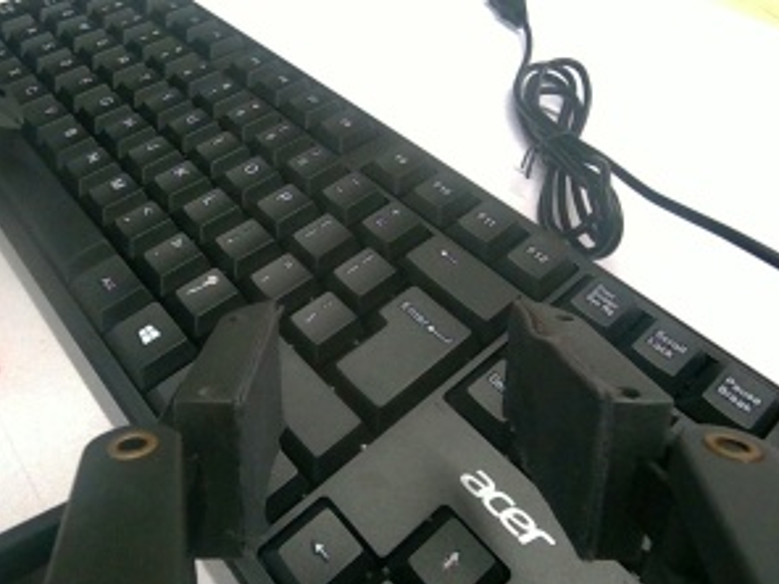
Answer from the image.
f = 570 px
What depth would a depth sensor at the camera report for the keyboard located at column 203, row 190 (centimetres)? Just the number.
18.6
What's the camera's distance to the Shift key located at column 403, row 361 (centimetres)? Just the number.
14.2
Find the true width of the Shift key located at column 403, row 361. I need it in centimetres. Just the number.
2.0
